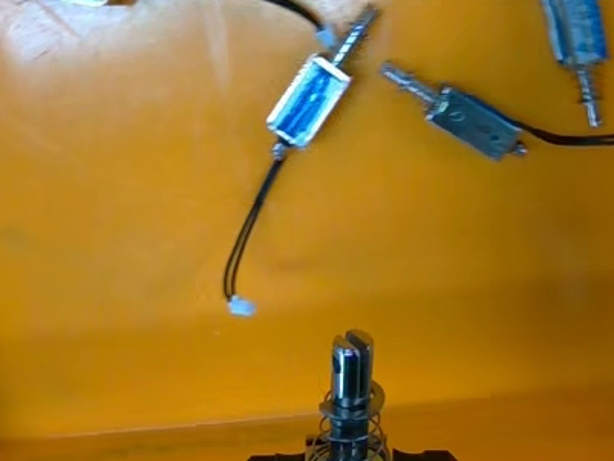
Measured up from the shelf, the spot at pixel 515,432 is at 0.7 inches.
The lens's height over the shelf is 8.5 inches.
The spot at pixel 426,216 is 0.0 inches above the shelf.
